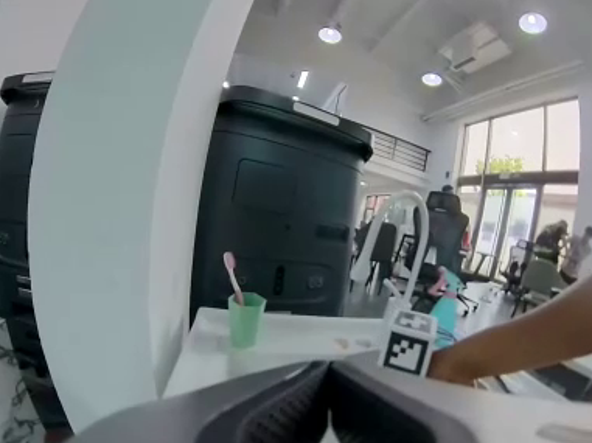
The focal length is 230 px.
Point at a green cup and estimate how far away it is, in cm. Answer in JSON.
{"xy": [246, 319], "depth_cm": 41.0}
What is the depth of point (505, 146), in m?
4.704
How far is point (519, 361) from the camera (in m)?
0.239
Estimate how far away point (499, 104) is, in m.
4.395
